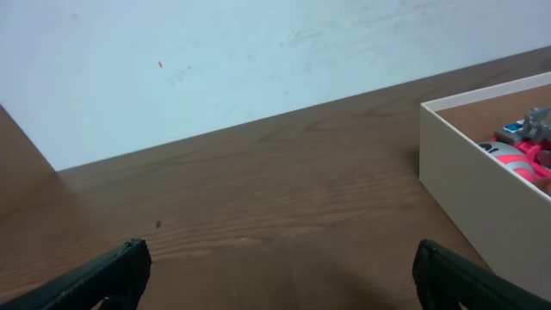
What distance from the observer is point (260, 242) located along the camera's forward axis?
1.061 feet

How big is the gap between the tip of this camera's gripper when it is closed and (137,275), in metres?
0.046

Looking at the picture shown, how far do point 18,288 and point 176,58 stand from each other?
1.413 feet

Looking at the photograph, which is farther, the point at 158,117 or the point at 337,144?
the point at 158,117

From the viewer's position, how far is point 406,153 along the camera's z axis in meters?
0.391

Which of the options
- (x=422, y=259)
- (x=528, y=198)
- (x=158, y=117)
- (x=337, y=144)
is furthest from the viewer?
(x=158, y=117)

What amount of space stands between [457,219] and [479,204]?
0.172 ft

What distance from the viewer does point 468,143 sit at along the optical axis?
0.219 metres

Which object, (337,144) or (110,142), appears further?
(110,142)

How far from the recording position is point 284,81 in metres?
0.575

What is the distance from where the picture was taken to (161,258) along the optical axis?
340 mm

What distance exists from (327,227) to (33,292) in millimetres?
283

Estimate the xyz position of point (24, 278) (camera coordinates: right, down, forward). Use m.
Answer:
(-0.339, 0.165, 0.372)

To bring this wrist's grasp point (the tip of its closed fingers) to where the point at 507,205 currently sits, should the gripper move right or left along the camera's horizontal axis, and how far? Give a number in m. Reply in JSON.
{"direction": "right", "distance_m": 0.161}

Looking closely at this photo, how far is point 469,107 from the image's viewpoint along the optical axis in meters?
0.288

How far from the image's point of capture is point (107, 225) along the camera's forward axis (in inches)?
16.78

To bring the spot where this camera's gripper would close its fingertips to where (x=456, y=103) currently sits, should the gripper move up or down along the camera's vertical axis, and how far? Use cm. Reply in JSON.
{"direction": "up", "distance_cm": 8.7}

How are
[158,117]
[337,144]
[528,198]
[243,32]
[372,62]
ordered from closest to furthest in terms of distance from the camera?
[528,198] < [337,144] < [243,32] < [372,62] < [158,117]

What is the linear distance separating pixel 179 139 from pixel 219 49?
0.729 ft

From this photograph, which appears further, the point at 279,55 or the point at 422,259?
the point at 279,55

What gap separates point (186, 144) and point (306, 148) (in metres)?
0.282

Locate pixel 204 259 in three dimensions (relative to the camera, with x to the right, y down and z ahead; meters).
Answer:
(-0.084, 0.120, 0.322)

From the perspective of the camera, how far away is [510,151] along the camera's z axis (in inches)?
9.15

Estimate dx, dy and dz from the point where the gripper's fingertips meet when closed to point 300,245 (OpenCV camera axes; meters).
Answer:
(0.026, 0.065, 0.210)

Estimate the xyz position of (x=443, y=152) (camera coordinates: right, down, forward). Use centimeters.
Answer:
(15.8, -0.3, 26.3)

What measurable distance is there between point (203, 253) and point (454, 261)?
30.1cm

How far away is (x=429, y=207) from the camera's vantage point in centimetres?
30.6
